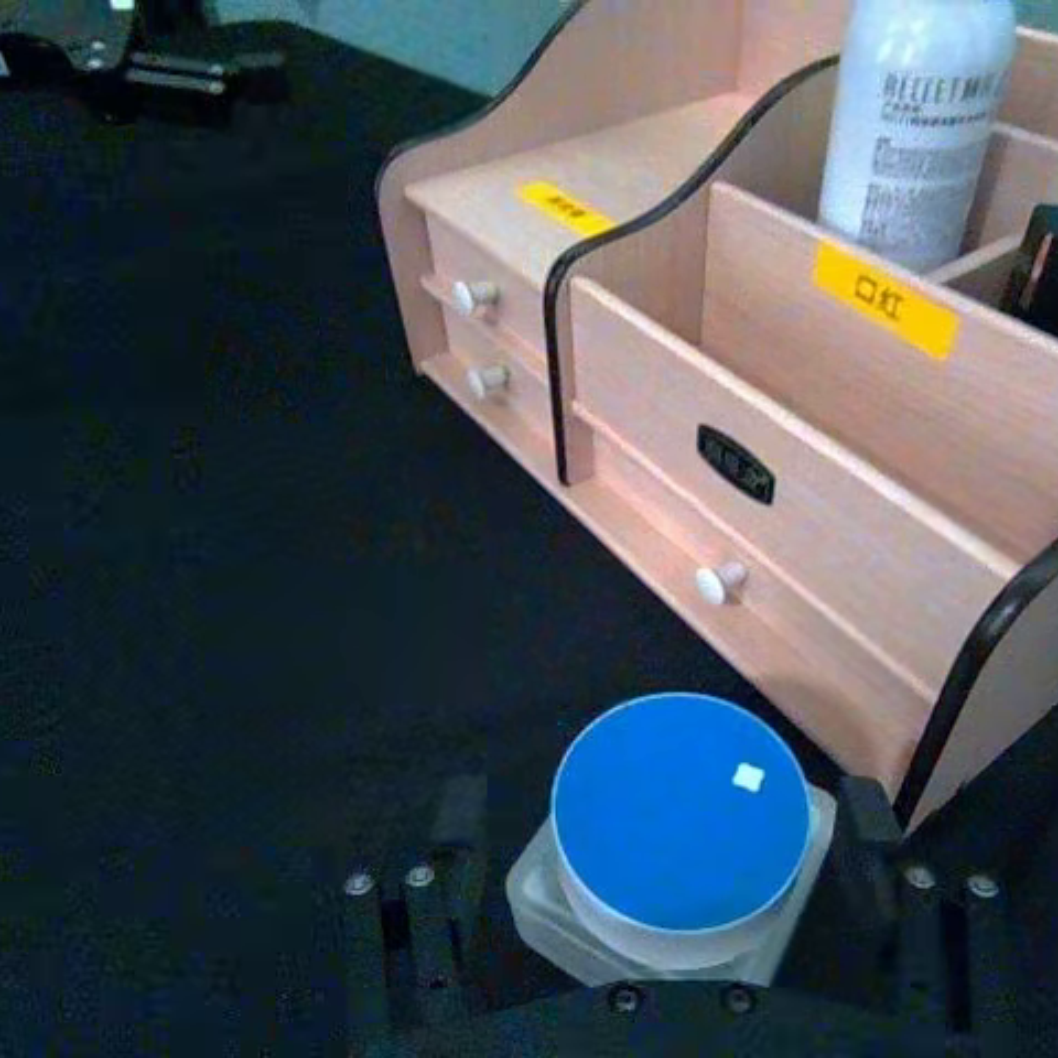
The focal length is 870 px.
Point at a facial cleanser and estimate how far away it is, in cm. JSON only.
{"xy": [920, 122], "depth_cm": 22.6}
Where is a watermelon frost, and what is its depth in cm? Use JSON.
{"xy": [677, 818], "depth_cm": 17.5}
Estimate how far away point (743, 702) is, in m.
0.266
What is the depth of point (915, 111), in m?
0.224
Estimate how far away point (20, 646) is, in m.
0.280
